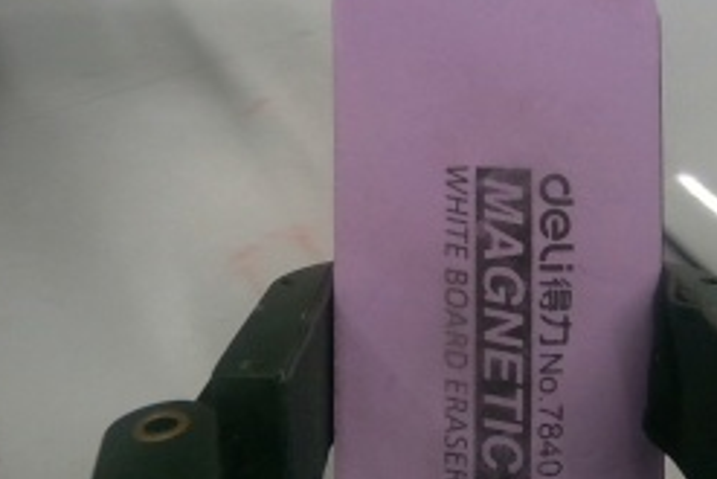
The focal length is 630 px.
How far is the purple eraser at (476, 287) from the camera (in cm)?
9.5
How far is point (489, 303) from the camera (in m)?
0.092
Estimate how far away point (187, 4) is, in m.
0.317
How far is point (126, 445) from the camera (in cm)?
6.5
